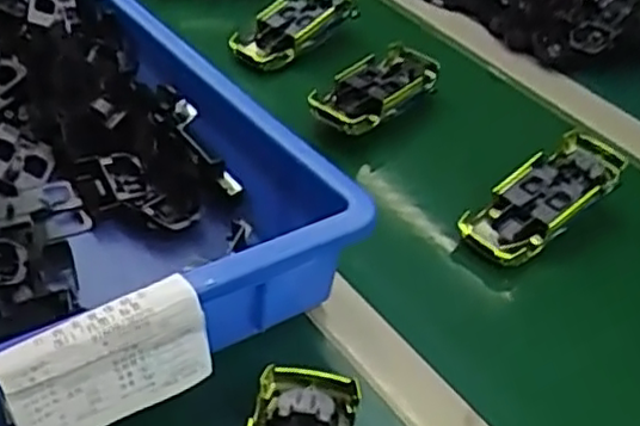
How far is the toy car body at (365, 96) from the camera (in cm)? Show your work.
Edges: (322, 122), (428, 56)
True size ~ 10.5 cm
Size in pixels = sqrt((428 - 322)**2 + (122 - 56)**2) = 125 px
Focal length ~ 780 px
Distance from the camera = focal length * true size / size in pixels = 780 * 10.5 / 125 = 65.5 cm
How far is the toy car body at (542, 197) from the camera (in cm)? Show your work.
Edges: (479, 252), (606, 143)
True size ~ 12.2 cm
Size in pixels = sqrt((606 - 479)**2 + (252 - 143)**2) = 167 px
Distance from the camera = focal length * true size / size in pixels = 780 * 12.2 / 167 = 57.0 cm
